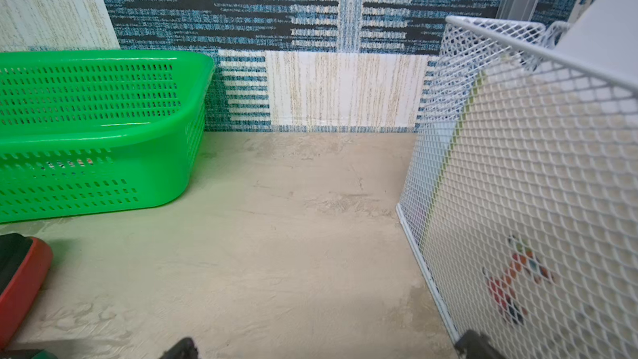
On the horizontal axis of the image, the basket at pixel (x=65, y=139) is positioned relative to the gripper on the left.
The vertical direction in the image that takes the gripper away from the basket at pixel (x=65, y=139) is down.
